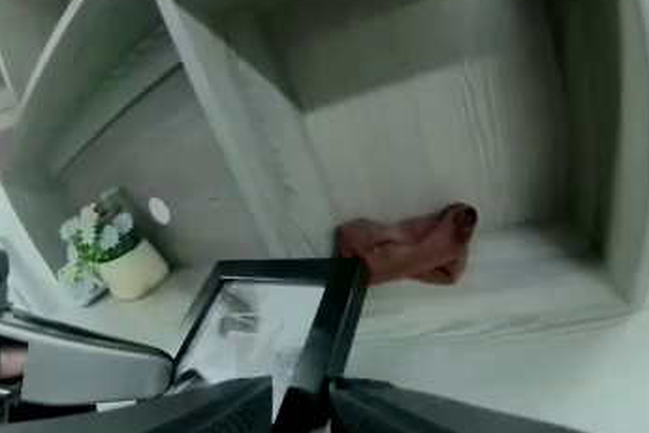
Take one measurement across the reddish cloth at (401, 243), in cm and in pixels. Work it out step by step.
Real size ≈ 12.3 cm
Edge pixels: (337, 243), (467, 243)
Size in pixels = 467 - 337 = 130 px
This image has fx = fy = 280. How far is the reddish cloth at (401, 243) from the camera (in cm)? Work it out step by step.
Distance from the camera = focal length * real size / size in pixels = 280 * 12.3 / 130 = 26.5 cm
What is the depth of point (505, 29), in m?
0.17
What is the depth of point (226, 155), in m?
0.19
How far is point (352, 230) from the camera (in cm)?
29.1
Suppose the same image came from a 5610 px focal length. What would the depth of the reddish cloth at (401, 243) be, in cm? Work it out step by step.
Distance from the camera = focal length * real size / size in pixels = 5610 * 12.3 / 130 = 530.8 cm
